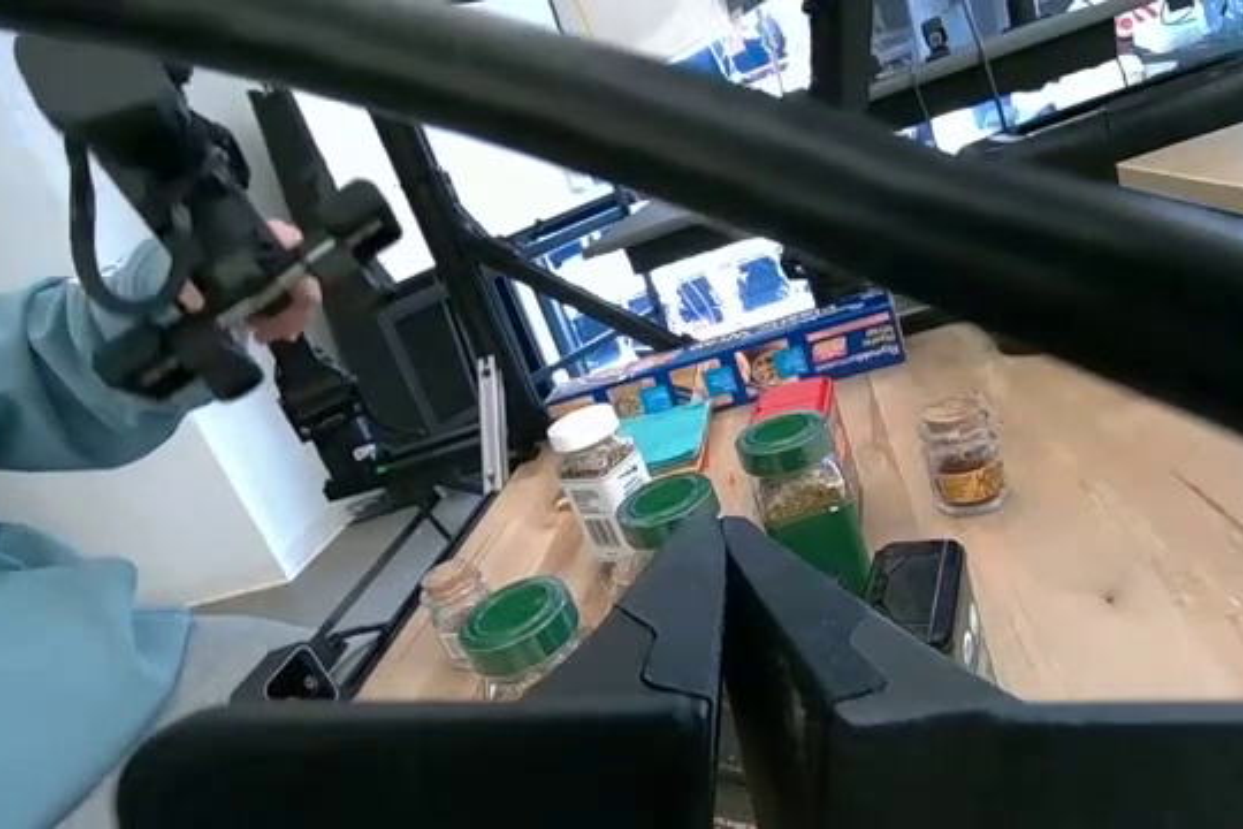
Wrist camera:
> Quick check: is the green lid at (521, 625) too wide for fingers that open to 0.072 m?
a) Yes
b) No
b) No
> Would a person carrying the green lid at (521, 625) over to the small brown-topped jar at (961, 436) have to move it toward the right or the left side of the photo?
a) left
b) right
b) right
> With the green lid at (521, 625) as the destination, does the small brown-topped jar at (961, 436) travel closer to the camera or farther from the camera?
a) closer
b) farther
a) closer
